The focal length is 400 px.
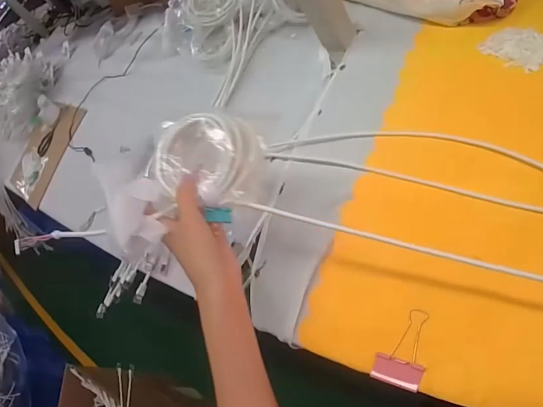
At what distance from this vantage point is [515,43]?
16.28 inches

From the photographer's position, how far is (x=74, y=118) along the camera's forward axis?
96.1cm

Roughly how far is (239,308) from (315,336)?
103 millimetres

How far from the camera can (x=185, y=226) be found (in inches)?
13.91

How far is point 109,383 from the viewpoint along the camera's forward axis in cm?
91.4

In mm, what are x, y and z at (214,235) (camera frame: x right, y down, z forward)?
(-52, 28, 361)

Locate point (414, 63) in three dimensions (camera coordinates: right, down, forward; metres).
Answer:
(0.180, -0.189, 0.482)

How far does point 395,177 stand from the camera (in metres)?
0.431

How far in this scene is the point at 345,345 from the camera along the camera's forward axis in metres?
0.382

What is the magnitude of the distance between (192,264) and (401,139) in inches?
10.82

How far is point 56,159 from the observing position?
0.932 m

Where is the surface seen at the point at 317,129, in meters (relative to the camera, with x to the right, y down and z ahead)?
(0.057, -0.097, 0.515)

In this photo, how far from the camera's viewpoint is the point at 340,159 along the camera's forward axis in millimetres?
479

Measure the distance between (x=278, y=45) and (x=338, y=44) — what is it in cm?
12.1

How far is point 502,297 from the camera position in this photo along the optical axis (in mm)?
300
